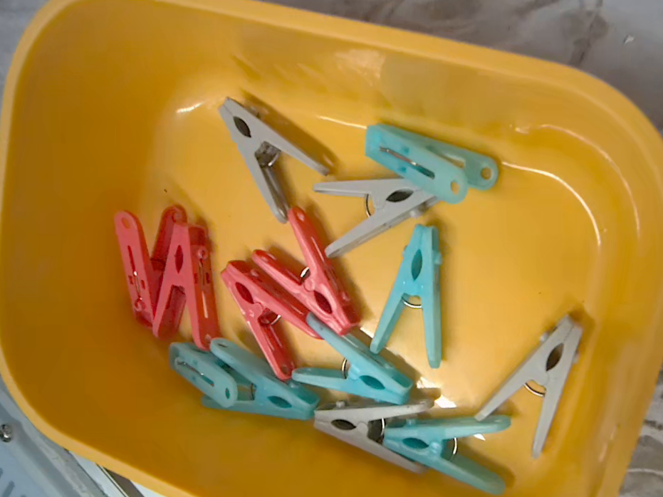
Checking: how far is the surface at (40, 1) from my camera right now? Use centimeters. 30.9 centimeters
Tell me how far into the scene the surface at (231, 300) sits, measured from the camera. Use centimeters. 25.3 centimeters
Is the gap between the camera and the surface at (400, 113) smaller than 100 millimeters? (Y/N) N
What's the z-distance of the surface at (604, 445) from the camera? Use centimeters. 12.7 centimeters
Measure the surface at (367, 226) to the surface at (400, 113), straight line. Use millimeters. 46 millimeters
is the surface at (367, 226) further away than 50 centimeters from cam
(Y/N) N
